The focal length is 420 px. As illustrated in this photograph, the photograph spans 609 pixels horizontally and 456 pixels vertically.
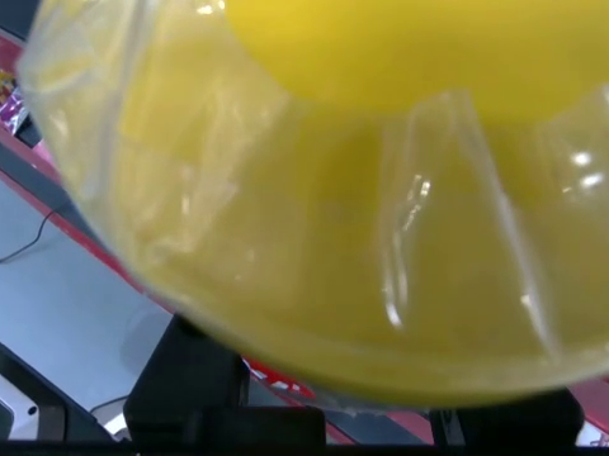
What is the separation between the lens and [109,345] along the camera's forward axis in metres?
1.20

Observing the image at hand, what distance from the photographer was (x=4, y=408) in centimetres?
37.1

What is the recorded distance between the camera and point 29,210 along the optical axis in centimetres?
138.3

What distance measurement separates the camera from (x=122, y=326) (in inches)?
47.78

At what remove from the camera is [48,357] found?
1.20 meters

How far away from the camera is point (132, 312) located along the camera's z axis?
4.018 feet

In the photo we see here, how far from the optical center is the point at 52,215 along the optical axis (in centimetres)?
130.4

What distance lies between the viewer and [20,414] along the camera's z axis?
0.37 meters

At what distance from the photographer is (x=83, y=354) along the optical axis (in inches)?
47.13
